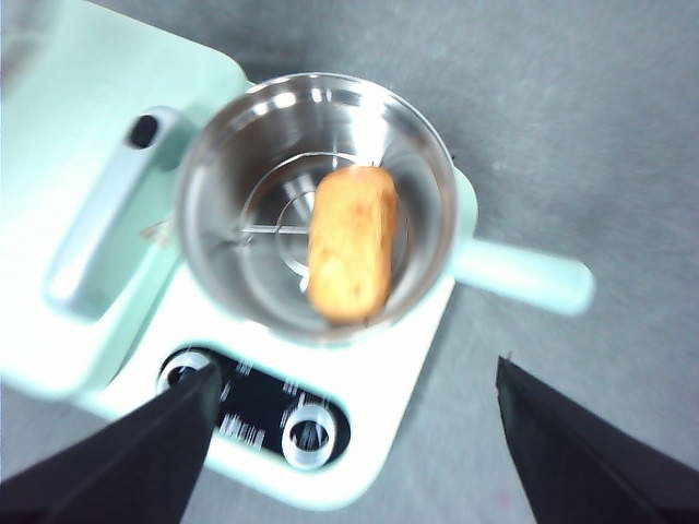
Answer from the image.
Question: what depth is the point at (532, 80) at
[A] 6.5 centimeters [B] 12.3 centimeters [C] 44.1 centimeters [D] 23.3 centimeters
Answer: [C] 44.1 centimeters

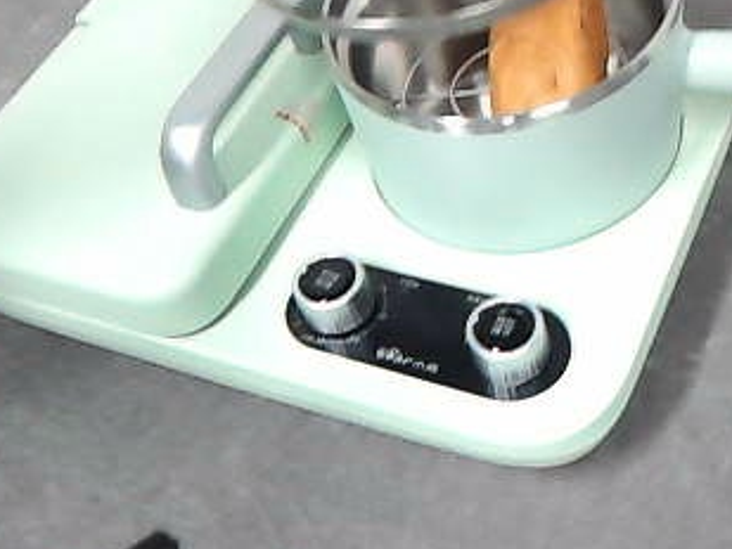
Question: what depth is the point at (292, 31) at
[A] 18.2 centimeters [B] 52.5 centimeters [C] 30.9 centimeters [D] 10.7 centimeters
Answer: [B] 52.5 centimeters

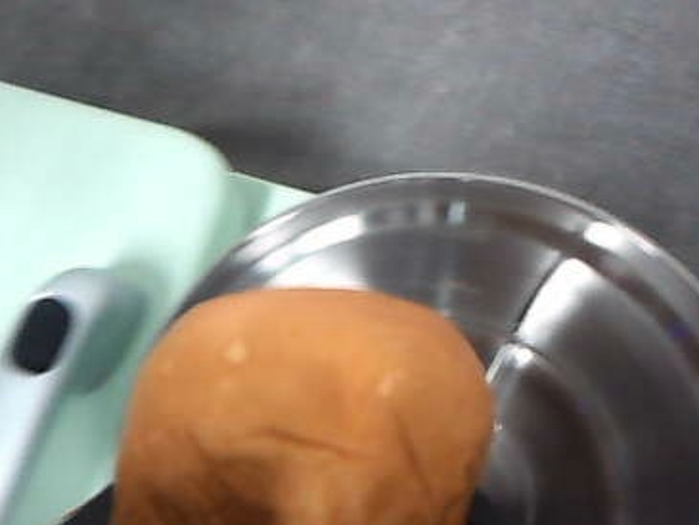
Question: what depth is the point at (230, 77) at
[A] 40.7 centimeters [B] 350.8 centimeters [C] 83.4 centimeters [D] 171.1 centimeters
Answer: [A] 40.7 centimeters

